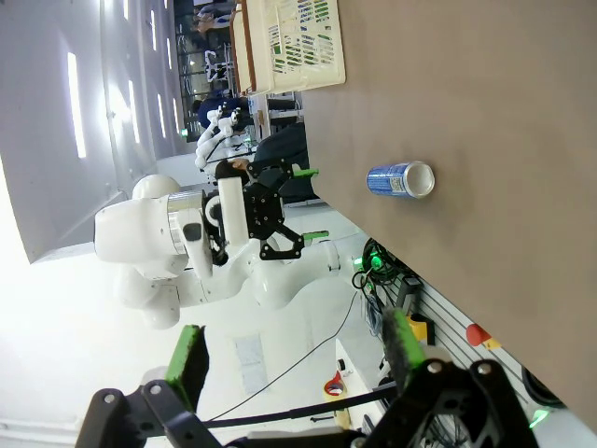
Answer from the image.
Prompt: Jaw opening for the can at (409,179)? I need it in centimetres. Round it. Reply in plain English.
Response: The width across the can at (409,179) works out to 5 cm.

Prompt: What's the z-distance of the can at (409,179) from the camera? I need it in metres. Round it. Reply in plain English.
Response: The distance between the lens and the can at (409,179) is 0.46 m.

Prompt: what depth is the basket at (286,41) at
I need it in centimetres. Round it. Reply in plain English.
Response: Looking through the camera, the basket at (286,41) is about 62 cm away.

